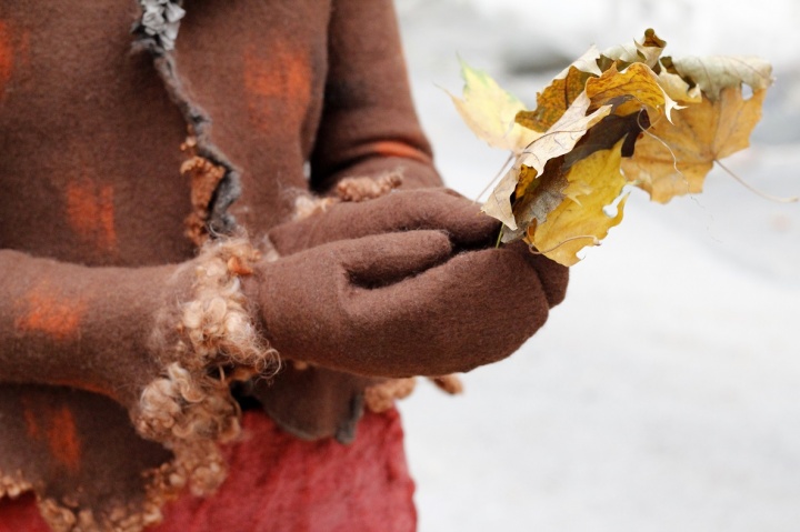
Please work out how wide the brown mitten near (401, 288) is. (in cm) 10.8
